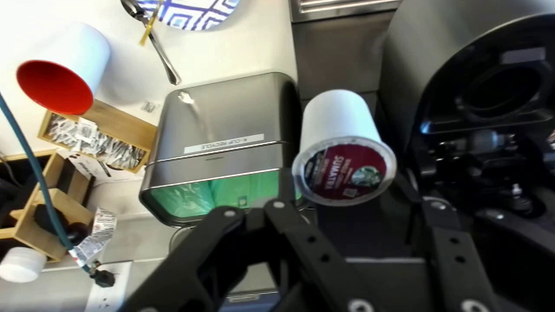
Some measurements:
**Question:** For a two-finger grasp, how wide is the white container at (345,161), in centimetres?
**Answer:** Just about 4.5 centimetres.

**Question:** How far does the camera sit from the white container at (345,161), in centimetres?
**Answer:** 15.0 centimetres.

